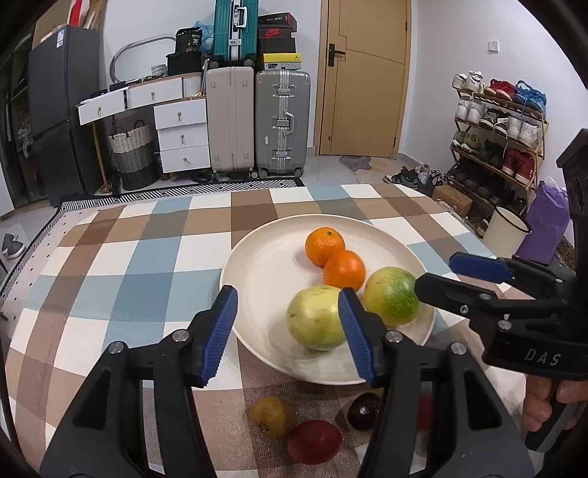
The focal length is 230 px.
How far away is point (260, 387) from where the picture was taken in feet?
0.458

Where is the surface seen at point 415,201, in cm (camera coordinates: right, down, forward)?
(22.8, -6.8, 38.6)

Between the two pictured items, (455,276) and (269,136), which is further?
(269,136)

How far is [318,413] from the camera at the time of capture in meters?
0.125

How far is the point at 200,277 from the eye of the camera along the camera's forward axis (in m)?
0.219

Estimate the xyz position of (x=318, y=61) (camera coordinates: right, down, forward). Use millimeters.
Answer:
(216, -1462, 1489)

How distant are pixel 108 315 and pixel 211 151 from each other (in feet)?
4.554

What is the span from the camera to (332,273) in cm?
18.6

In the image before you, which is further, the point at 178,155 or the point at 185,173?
the point at 185,173

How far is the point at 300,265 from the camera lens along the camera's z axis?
0.237 meters

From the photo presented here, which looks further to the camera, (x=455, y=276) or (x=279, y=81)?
(x=279, y=81)

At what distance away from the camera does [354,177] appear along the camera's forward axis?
1640 millimetres

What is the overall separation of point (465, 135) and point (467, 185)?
34.2 centimetres

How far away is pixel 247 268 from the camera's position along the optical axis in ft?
0.719

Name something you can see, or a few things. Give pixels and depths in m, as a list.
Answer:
- cream plate (264,265): 0.231 m
- pale yellow-green fruit (316,323): 0.137 m
- greener fruit (390,296): 0.160 m

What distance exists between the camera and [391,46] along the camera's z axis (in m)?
1.433

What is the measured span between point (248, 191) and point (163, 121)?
1.232 meters

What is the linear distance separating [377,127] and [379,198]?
199.2 cm
